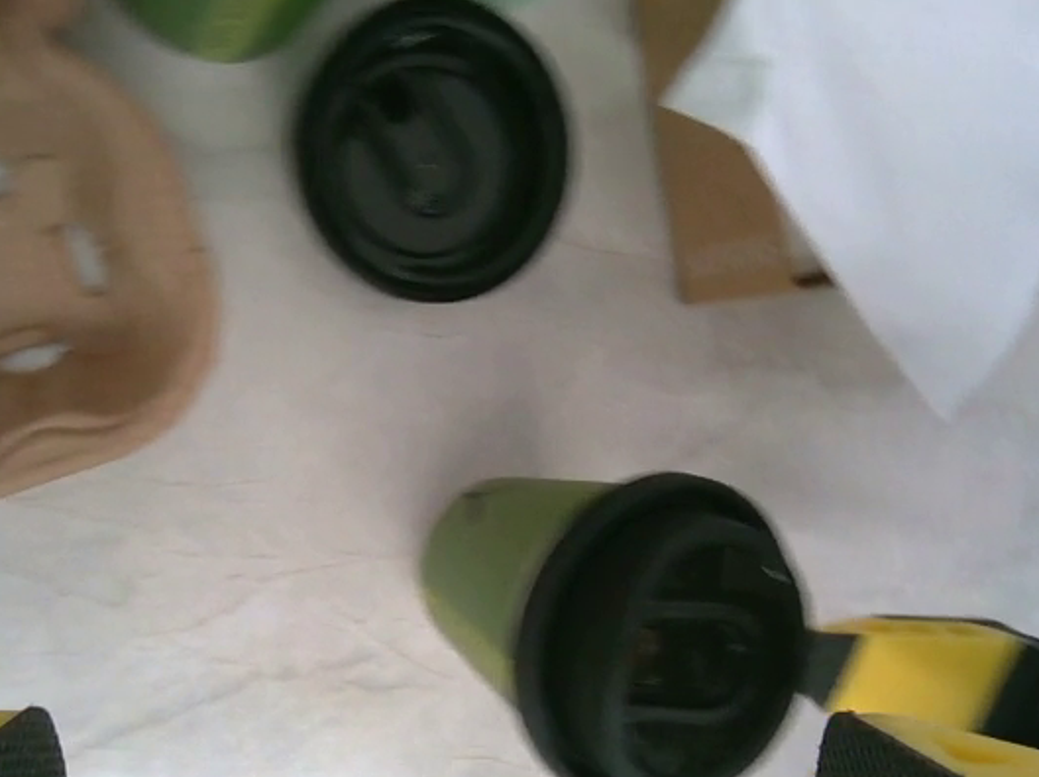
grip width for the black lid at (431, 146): 3 in
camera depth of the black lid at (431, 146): 10 in
